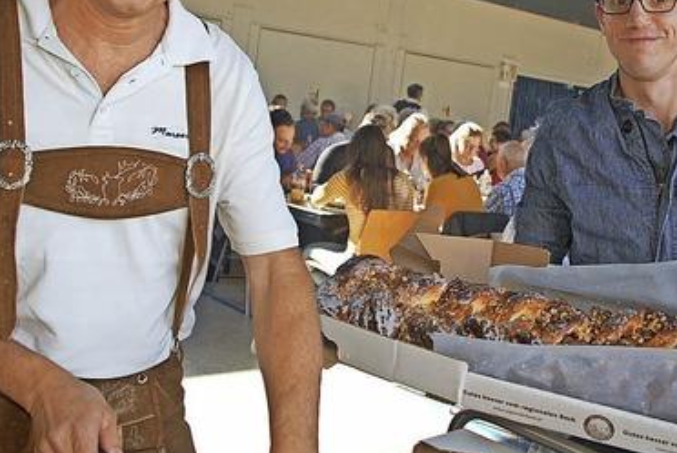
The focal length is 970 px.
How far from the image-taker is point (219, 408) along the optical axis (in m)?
2.31

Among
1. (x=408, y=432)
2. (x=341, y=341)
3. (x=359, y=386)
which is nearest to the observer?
(x=341, y=341)

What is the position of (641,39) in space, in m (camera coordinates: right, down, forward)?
(0.43, -0.26, 1.34)

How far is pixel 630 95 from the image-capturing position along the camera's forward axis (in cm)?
140

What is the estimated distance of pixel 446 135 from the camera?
3.91m

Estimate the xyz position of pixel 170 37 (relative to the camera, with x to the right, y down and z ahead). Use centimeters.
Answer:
(-18, -20, 103)

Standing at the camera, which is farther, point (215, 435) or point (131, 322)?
point (215, 435)

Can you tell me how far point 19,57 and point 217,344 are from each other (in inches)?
41.5

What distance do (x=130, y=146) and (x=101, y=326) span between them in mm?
222

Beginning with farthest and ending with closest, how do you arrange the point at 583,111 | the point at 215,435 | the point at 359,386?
the point at 359,386, the point at 215,435, the point at 583,111

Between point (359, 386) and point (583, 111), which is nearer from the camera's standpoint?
point (583, 111)

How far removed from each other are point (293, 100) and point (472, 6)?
1.88 metres

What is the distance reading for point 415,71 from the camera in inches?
172

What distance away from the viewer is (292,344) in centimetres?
110

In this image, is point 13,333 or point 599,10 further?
point 599,10

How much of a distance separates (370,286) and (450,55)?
2683mm

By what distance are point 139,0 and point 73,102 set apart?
0.13m

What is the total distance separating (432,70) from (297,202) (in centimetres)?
195

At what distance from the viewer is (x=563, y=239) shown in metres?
1.52

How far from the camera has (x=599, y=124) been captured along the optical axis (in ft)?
4.63

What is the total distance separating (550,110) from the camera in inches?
59.4

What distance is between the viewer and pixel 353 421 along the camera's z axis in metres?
2.75

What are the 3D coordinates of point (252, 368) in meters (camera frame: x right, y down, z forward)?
(-0.14, 0.23, 1.58)
